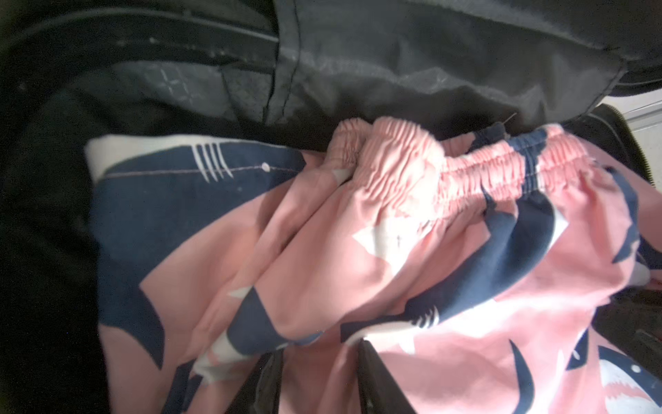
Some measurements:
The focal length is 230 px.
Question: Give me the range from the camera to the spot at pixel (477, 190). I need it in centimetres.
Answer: ~10.3 centimetres

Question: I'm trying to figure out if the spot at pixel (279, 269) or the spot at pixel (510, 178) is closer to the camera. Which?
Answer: the spot at pixel (279, 269)

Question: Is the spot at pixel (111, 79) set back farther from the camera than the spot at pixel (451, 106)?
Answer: no

